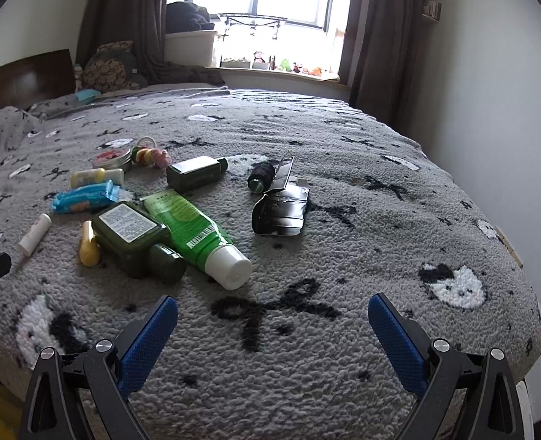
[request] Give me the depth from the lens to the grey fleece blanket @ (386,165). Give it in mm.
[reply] 406 millimetres
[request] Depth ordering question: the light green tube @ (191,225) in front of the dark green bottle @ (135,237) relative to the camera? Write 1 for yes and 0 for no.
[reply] 0
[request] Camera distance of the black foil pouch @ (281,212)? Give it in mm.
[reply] 216 millimetres
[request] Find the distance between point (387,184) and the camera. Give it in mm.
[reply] 354 millimetres
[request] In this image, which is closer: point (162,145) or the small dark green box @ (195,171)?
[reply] the small dark green box @ (195,171)
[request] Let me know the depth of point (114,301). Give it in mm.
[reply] 136 millimetres
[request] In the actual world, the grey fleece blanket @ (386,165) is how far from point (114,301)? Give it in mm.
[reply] 463 millimetres
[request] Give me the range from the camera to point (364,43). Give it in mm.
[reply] 1193 millimetres
